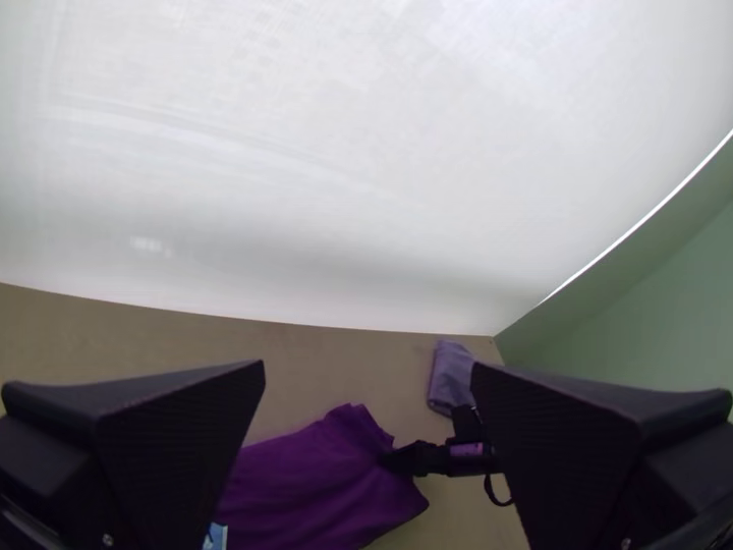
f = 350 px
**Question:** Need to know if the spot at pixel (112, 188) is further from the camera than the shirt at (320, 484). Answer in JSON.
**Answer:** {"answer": false}

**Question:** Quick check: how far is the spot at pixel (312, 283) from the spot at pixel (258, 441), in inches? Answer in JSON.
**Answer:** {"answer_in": 10.3}

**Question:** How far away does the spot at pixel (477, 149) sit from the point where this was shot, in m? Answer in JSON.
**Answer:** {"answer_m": 0.435}

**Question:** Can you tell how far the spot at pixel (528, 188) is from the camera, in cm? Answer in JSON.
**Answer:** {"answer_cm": 53.8}

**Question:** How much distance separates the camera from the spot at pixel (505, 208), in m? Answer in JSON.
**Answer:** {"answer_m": 0.564}

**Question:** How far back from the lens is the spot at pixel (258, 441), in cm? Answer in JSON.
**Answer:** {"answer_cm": 40.2}

